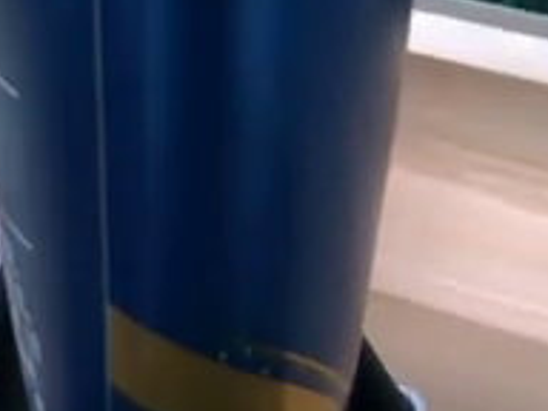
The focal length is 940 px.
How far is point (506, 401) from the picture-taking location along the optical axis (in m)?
0.524

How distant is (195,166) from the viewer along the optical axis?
0.060 meters

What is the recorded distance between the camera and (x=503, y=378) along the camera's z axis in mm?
548

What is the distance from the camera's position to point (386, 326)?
1.859ft

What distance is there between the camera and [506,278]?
596 mm

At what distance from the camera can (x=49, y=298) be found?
0.217 ft

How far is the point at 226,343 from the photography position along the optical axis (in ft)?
0.213

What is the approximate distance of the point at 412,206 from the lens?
59.3cm
